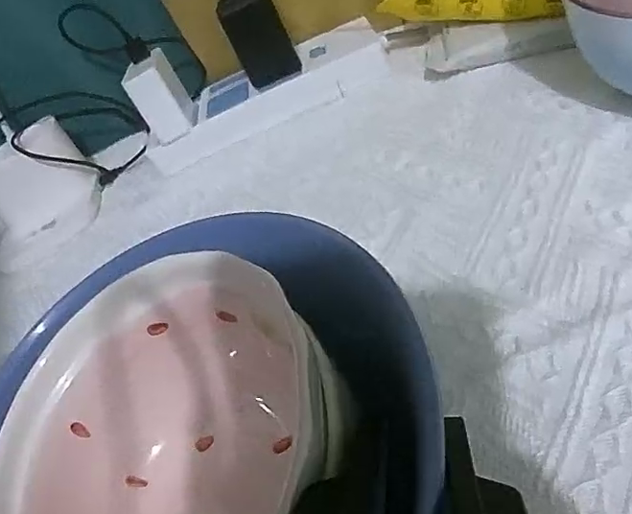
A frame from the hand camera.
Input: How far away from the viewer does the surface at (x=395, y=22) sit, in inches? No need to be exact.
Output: 17 in.
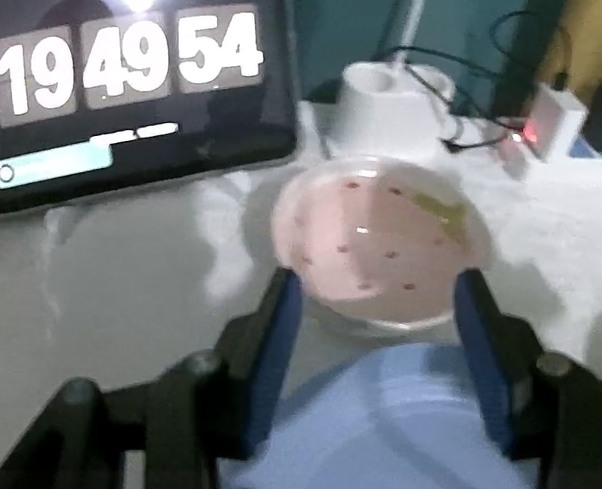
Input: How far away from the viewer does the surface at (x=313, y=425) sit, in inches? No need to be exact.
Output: 7 in.
